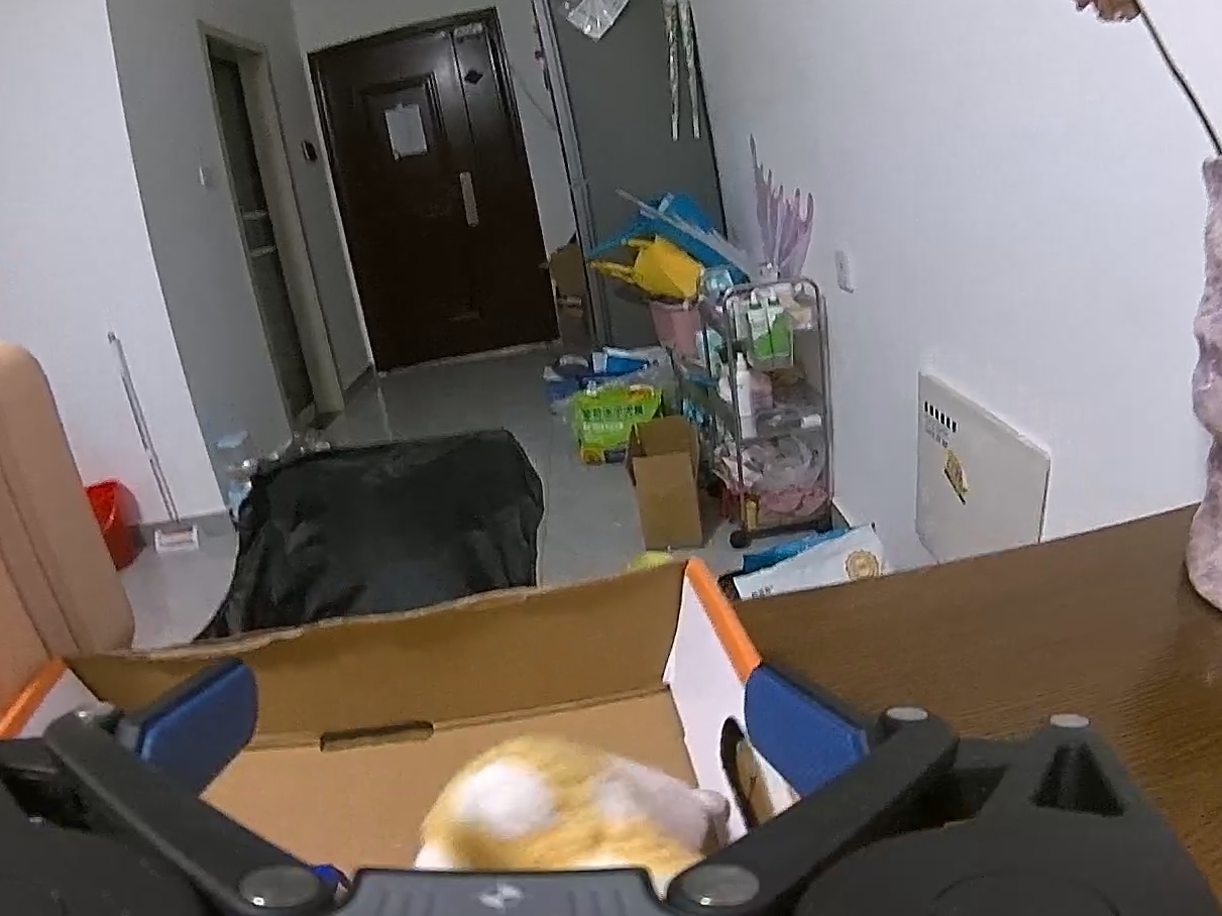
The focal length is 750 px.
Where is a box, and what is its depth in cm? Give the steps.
Position in the image: (661, 459)
Edges: (633, 484), (697, 480)
Size in pixels = √((697 − 633)² + (484 − 480)²) = 64 px
Physical size ≈ 16.8 cm
Distance from the camera = focal length × physical size ÷ size in pixels = 750 × 16.8 ÷ 64 = 196.9 cm
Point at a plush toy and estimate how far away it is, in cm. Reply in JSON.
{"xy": [532, 805], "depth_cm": 17.3}
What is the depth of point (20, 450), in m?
0.343
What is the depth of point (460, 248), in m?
4.322
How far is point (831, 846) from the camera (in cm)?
6.1
